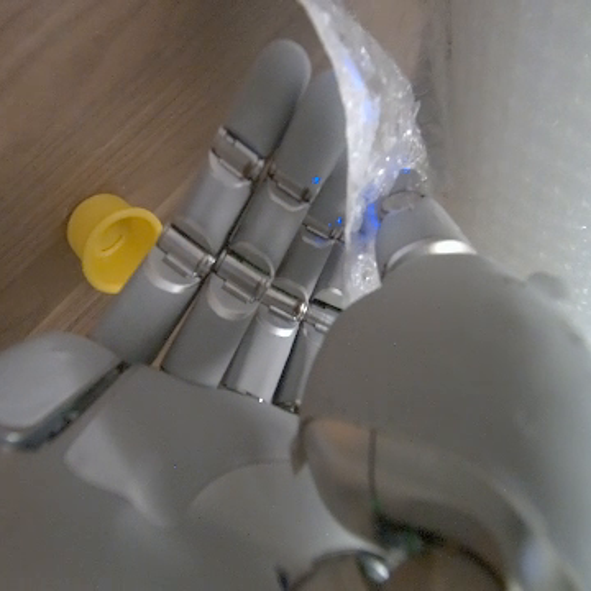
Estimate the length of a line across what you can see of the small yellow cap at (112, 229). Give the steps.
Actual size ~ 4.4 cm
Edges: (82, 270), (130, 205)
Apparent size = sqrt((130 - 82)**2 + (270 - 205)**2) = 81 px
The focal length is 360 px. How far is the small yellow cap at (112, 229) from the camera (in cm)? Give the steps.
Distance = focal length * actual size / apparent size = 360 * 4.4 / 81 = 19.6 cm
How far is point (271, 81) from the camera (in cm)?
9.3
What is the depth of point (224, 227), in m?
0.098
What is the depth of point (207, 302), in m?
0.099
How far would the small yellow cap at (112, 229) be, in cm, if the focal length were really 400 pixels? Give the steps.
Distance = focal length * actual size / apparent size = 400 * 4.4 / 81 = 21.7 cm
